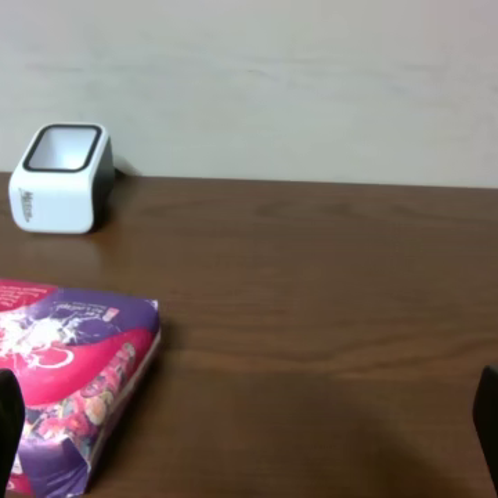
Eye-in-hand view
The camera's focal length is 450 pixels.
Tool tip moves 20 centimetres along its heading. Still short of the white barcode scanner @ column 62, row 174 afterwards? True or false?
True
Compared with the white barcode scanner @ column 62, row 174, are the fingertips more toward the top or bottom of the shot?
The fingertips are closer to the bottom edge than the white barcode scanner @ column 62, row 174.
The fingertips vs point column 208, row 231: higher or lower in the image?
The fingertips are lower in the image.
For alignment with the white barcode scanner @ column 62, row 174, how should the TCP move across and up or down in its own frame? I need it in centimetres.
To line the gripper up with the white barcode scanner @ column 62, row 174 in its own frame, it should move 18.4 centimetres left and 5.1 centimetres down.
